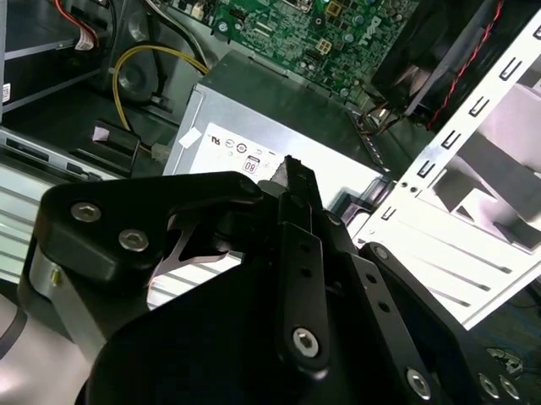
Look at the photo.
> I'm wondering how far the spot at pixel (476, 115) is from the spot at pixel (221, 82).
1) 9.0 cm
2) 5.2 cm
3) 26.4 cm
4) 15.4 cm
4
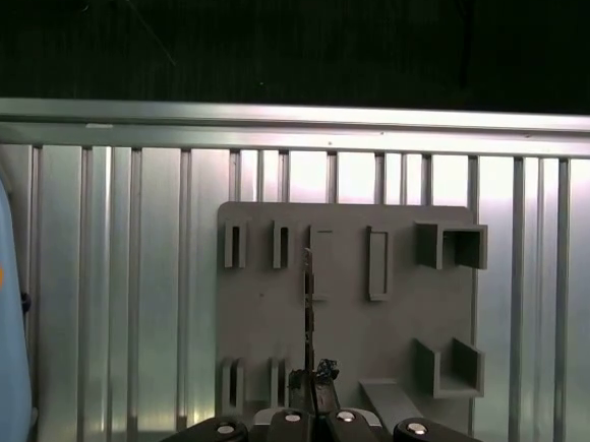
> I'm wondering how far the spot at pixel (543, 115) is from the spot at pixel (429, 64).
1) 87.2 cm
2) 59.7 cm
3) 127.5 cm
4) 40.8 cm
1
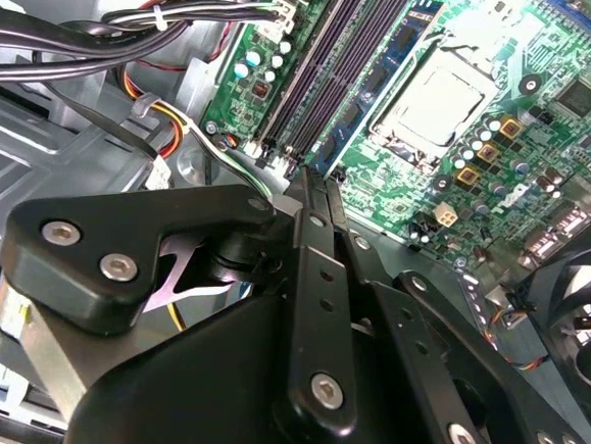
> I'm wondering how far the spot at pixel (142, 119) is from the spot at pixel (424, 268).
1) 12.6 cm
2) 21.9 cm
2
